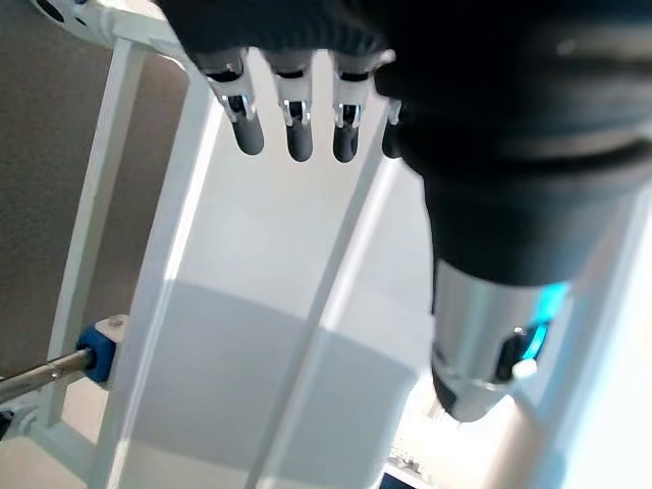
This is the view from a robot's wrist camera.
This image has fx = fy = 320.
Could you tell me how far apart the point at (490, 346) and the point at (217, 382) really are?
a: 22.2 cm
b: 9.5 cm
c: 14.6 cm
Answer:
a
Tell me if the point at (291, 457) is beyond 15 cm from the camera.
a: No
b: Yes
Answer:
b
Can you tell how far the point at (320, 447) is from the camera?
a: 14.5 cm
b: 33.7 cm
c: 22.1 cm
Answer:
c
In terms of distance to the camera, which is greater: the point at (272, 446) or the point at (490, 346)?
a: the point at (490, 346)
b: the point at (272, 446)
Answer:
b
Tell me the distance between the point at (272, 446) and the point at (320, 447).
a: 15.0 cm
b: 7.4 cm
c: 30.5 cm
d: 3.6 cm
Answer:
d
